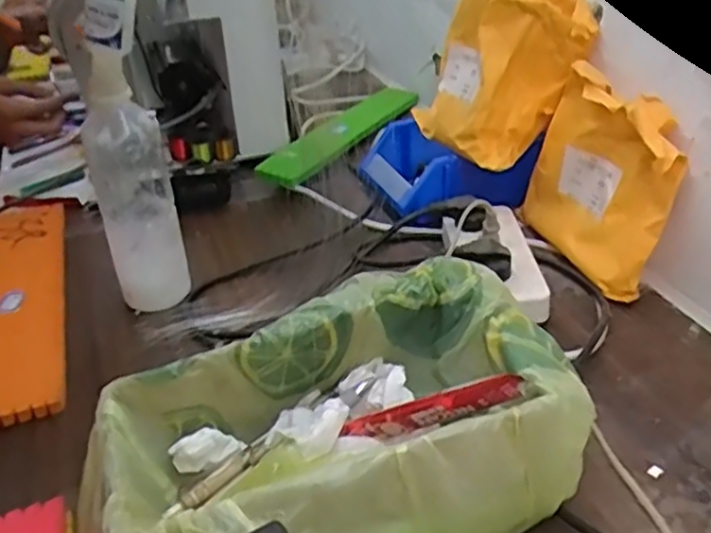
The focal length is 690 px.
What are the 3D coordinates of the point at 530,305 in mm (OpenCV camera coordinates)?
(146, 33, 575)

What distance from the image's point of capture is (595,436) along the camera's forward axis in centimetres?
48.1

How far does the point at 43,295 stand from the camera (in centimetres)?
66.2

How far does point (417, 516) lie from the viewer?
0.359 metres

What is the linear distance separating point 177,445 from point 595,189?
0.427m

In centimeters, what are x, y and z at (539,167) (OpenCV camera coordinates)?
(18.5, -10.0, 69.5)

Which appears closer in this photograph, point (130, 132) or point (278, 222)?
point (130, 132)

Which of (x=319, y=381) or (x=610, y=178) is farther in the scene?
(x=610, y=178)

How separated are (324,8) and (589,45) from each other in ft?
2.426

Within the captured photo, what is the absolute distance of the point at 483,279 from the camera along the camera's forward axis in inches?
17.66

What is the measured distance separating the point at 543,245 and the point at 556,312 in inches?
4.05

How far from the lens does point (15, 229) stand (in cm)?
73.8

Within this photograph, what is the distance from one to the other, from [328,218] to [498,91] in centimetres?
21.2

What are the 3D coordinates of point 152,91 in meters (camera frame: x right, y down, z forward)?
(-0.250, -0.216, 0.849)

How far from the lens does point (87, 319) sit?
0.631 metres

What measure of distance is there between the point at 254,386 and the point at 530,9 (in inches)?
17.10

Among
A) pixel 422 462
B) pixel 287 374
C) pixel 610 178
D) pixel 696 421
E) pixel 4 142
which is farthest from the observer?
pixel 4 142

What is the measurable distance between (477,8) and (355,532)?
0.508 meters

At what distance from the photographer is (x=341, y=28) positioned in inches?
48.29

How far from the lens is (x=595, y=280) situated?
0.615m

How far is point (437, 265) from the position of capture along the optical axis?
1.517ft

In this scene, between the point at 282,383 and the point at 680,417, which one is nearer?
the point at 282,383

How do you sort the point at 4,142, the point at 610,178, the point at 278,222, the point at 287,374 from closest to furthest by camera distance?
the point at 287,374
the point at 610,178
the point at 278,222
the point at 4,142
